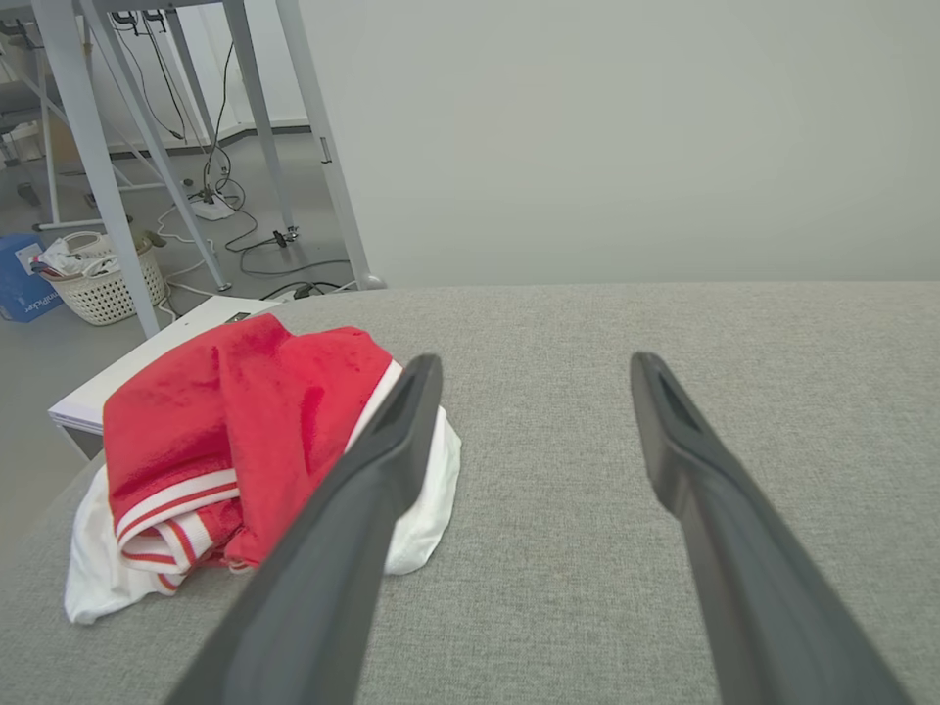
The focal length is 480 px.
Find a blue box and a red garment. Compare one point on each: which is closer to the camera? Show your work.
Blue box: pixel (23, 297), depth ≈ 122.0 cm
Red garment: pixel (231, 419), depth ≈ 21.7 cm
Depths: 21.7 < 122.0
Answer: red garment
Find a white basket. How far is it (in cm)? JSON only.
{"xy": [97, 295], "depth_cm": 114.9}
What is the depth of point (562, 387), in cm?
33.3
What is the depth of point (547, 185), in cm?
64.1
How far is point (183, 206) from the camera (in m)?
1.196
